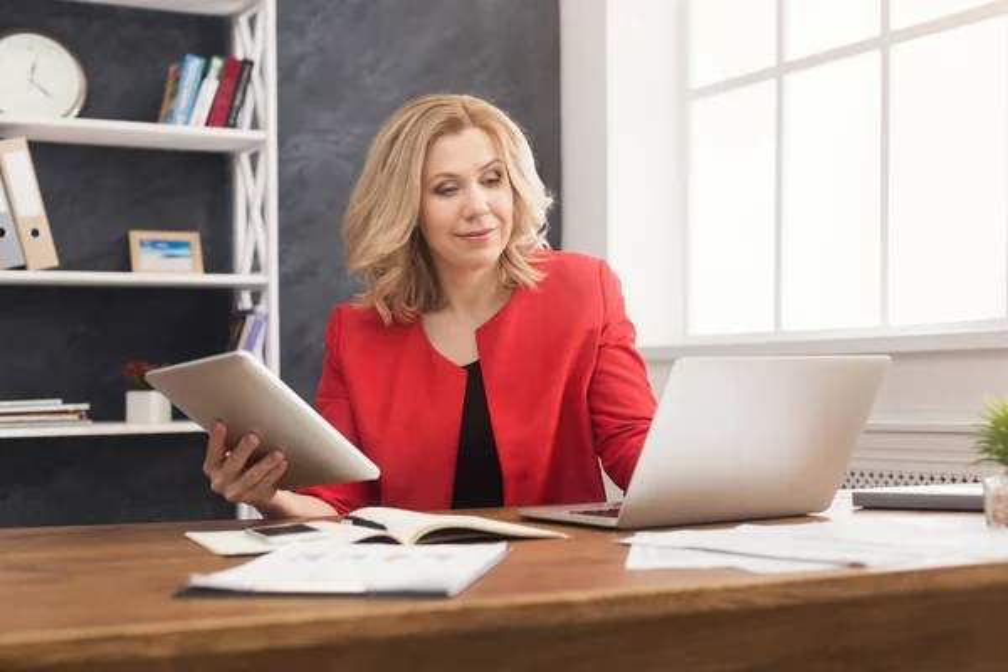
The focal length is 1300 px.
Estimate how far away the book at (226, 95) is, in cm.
349.8
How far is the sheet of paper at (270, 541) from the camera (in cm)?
133.8
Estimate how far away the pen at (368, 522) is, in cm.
146.2
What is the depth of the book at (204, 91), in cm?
349.2
